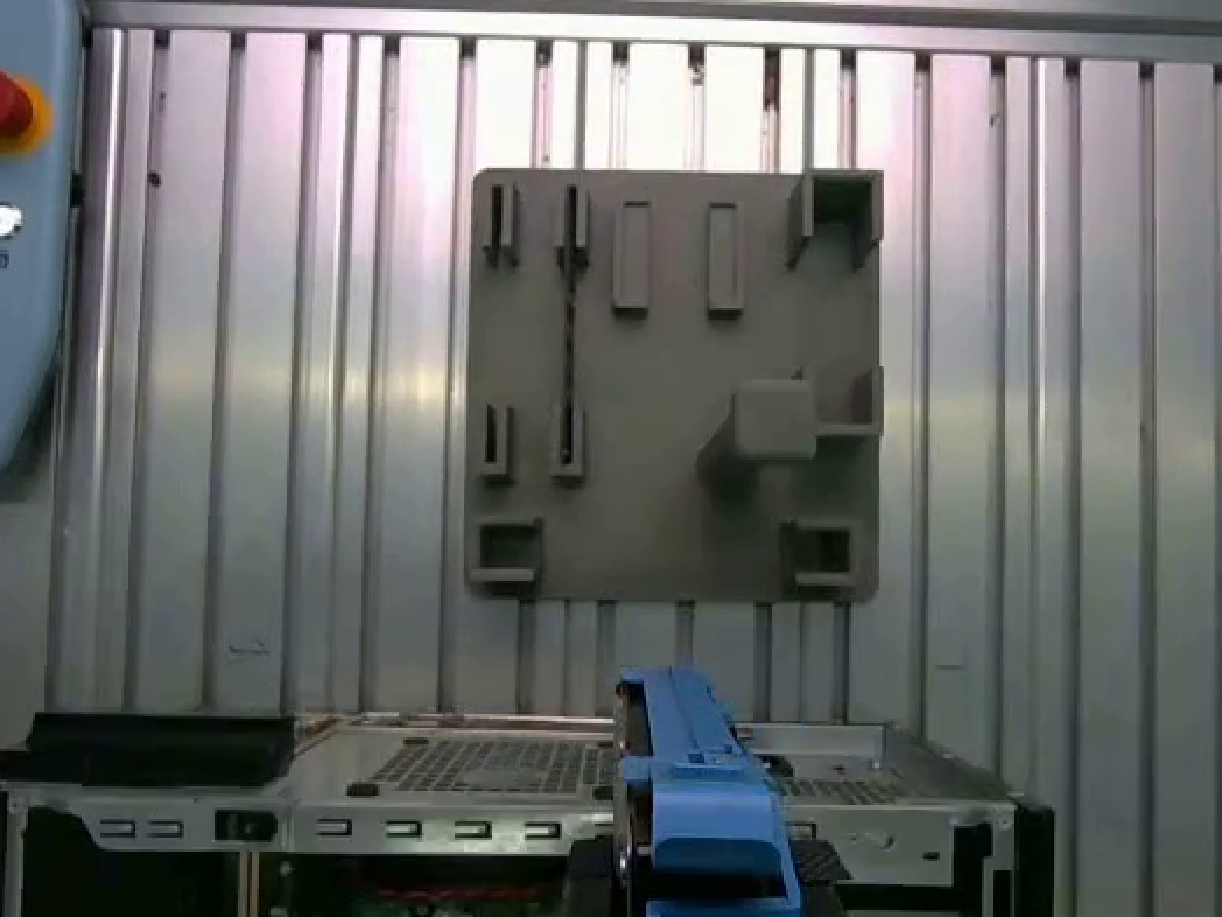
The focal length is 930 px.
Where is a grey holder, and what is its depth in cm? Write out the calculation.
Pixel: (675, 393)
Opposite edges: (675, 173), (675, 598)
Size in pixels = 598 - 173 = 425 px
True size ≈ 21.5 cm
Distance = focal length × true size / size in pixels = 930 × 21.5 / 425 = 47.0 cm
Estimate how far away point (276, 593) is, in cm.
46.9
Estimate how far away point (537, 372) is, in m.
0.465
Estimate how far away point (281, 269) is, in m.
0.476
